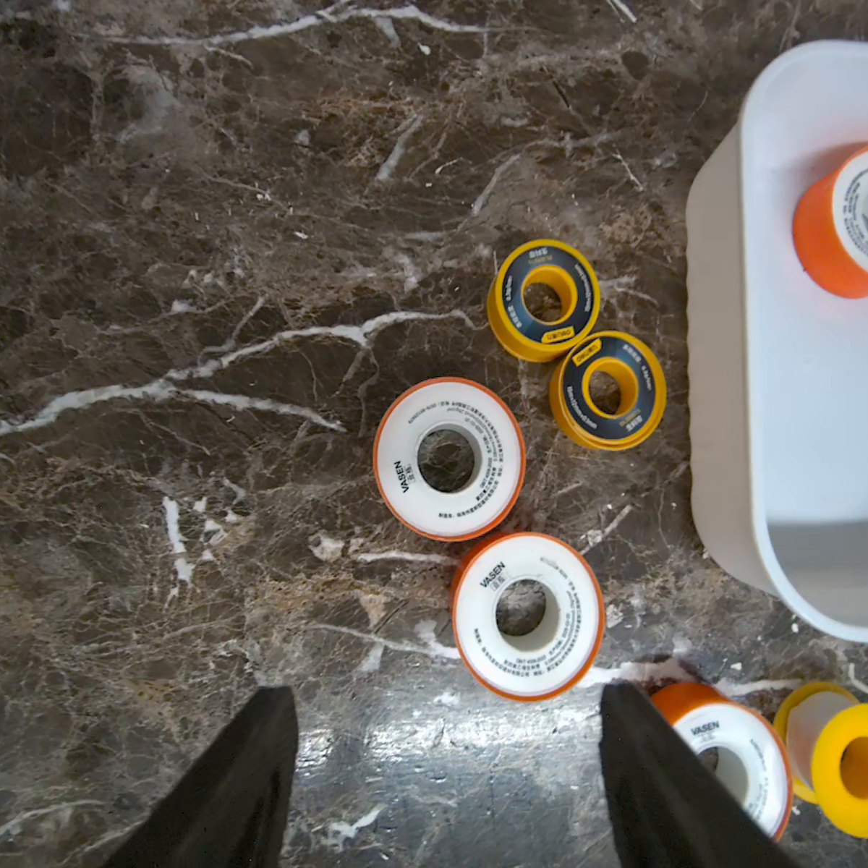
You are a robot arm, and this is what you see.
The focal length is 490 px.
**Question:** Would the white-and-orange spool near [712, 721] survive a crop that discards everything to the left of the gripper?
**Answer:** yes

**Question:** Would pushing the white-and-orange spool near [712, 721] to the right, as seen from the camera, move it toward the white spool near [443, 405]?
**Answer:** no

